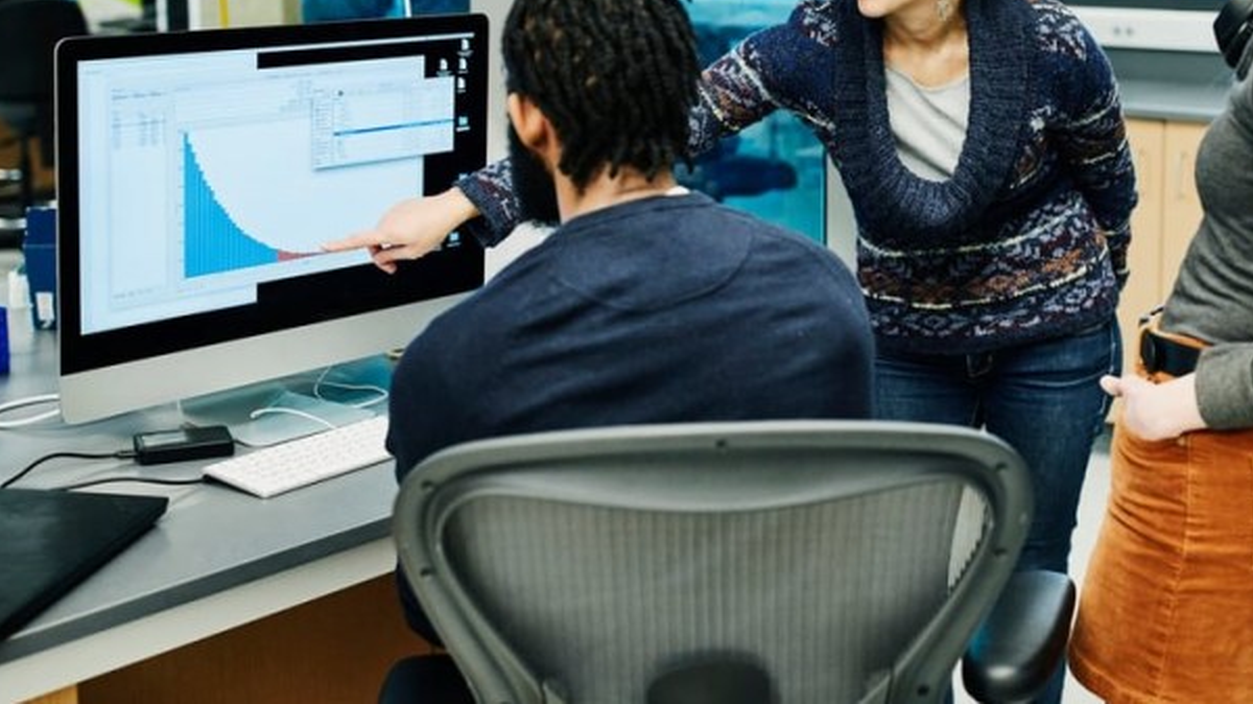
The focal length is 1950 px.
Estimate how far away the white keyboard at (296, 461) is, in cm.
189.6
